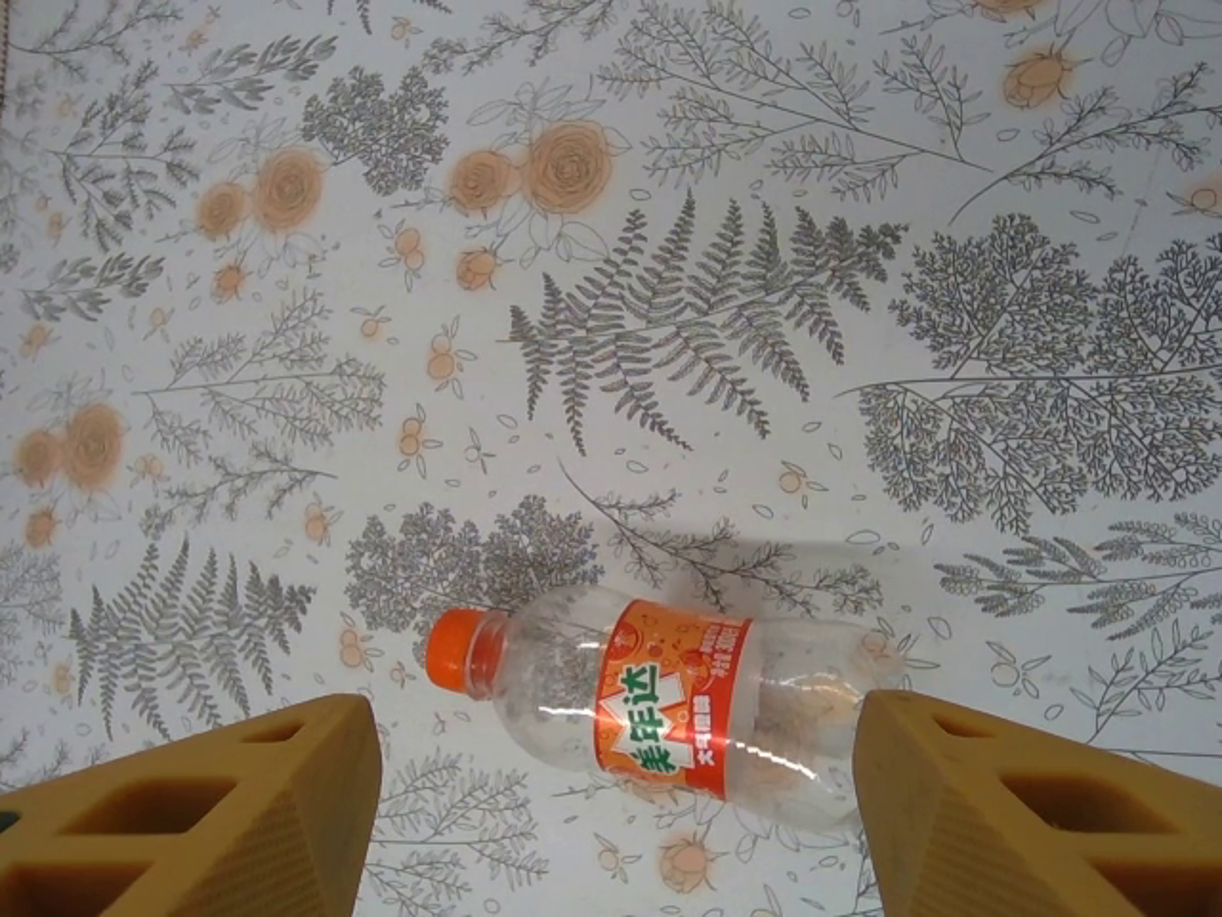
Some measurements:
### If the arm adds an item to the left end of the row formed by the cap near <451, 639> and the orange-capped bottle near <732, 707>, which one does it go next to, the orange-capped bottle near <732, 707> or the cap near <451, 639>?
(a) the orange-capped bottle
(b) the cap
b

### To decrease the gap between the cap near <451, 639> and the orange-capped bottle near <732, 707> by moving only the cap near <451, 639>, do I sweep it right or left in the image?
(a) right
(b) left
a

